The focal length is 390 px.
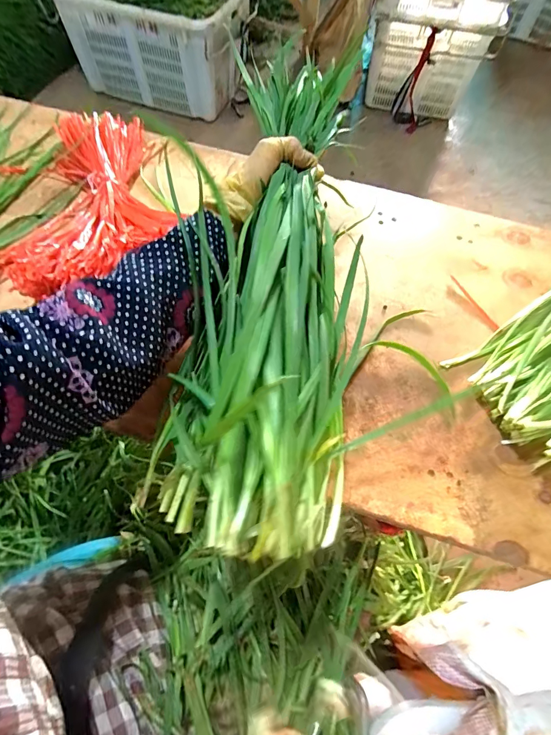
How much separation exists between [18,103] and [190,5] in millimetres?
1285

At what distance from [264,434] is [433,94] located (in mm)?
1957

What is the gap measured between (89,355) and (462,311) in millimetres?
429

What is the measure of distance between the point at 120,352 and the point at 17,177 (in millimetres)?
437

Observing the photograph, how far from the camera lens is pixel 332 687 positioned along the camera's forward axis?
0.258 meters

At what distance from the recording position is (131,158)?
55.9 centimetres

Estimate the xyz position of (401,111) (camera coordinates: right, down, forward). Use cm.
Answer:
(56.3, -114.4, 173.0)

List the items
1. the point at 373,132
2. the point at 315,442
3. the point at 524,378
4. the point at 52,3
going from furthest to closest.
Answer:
the point at 373,132 → the point at 52,3 → the point at 524,378 → the point at 315,442

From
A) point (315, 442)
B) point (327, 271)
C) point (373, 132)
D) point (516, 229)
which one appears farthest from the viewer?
point (373, 132)

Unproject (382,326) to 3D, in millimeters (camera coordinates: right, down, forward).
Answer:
(130, -50, 471)

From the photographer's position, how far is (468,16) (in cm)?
145.6

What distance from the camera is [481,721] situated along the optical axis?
1.154 feet

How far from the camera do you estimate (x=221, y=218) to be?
0.369 m

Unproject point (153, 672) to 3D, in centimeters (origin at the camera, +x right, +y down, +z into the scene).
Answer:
(-12.0, 30.0, 38.1)

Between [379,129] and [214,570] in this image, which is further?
[379,129]

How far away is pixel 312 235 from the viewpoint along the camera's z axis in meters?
0.361

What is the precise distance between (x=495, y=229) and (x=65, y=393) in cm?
59.5

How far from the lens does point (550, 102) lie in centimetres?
184.1

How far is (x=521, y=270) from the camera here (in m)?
0.520

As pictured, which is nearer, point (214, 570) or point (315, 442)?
point (315, 442)

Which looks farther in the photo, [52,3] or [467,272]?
[52,3]

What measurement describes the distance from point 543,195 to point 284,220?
1738mm

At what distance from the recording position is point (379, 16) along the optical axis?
1530mm
